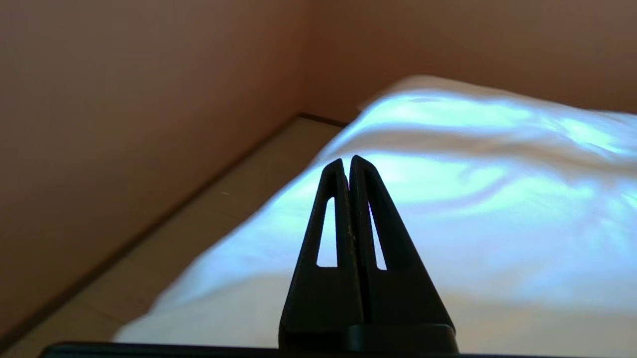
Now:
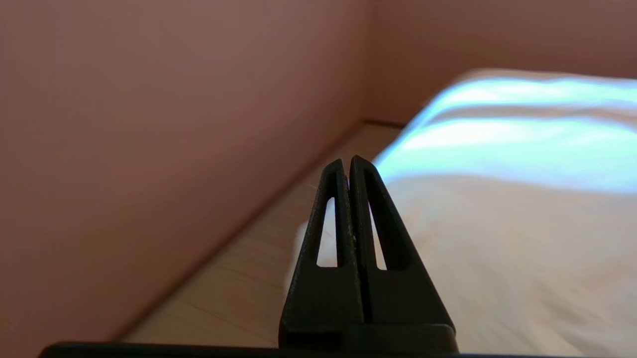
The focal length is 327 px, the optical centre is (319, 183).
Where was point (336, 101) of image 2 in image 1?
[266, 93]
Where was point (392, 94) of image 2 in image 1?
[332, 89]
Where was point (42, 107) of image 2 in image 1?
out of view
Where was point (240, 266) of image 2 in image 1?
[112, 302]
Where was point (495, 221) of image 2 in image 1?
out of view
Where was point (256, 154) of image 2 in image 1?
[147, 157]
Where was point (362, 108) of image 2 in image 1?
[298, 101]
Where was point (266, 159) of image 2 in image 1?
[164, 162]
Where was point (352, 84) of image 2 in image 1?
[287, 74]
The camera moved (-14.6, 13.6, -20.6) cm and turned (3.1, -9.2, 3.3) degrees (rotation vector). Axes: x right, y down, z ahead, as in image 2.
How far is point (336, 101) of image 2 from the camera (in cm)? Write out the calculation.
Same point in image 1: (266, 93)
Lens distortion: small
Corrected for the turn = (266, 93) rotated by (-3.1, 9.2, -3.3) degrees = (315, 115)
Disparity in x = 315 - 336 = -21 px
Pixels from centre = 315 - 319 = -4 px
Depth = (focal length · move right - pixels from centre · move ahead) / disparity = (327 · (-14.6) - (-4) · (-20.6)) / (-21) = (-4774.2 - 82.4) / (-21) = -4856.6 / (-21) = 231.3 cm
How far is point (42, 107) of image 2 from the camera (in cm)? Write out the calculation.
Same point in image 1: out of view, so can't triangulate
Depth ≈ 69.9 cm
